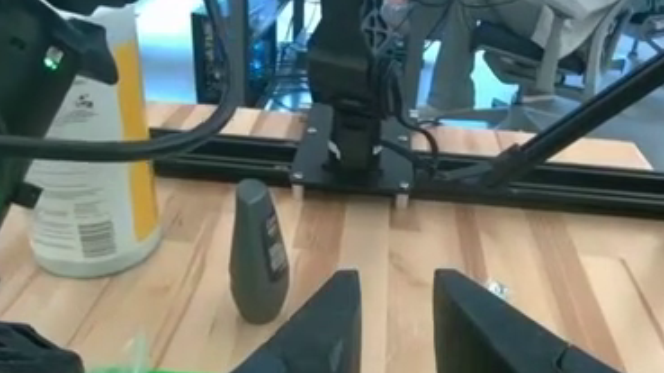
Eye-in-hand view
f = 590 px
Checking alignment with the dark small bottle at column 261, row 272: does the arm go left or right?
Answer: Left, judging by the image.
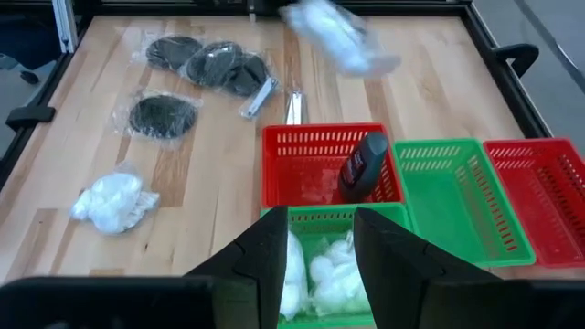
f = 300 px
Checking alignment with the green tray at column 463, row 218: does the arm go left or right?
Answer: Right, judging by the image.
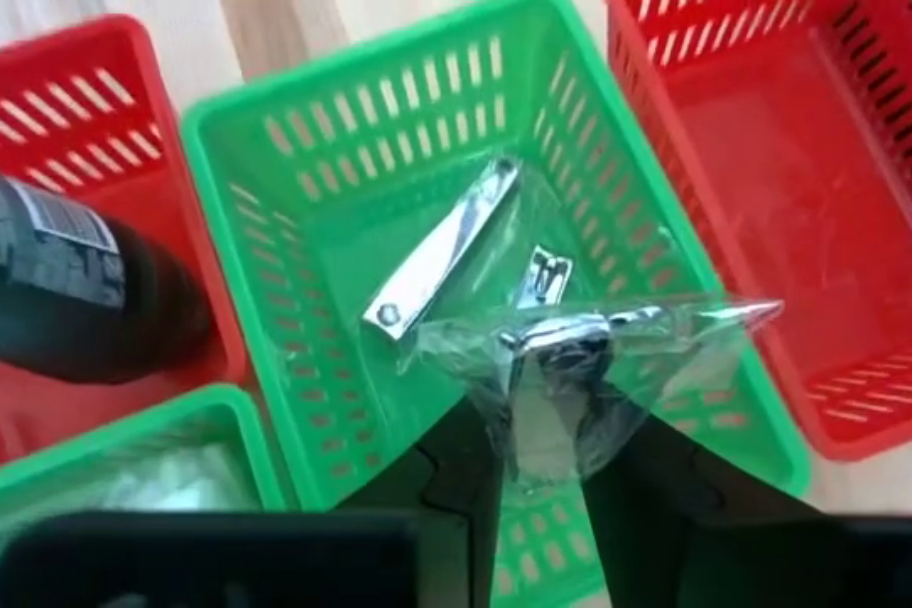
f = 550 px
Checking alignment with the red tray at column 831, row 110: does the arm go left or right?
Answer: Right, judging by the image.
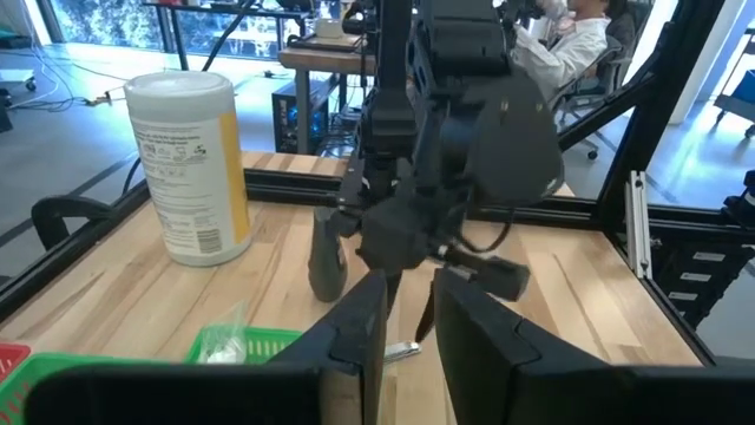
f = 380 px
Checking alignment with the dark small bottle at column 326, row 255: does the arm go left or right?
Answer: Left, judging by the image.
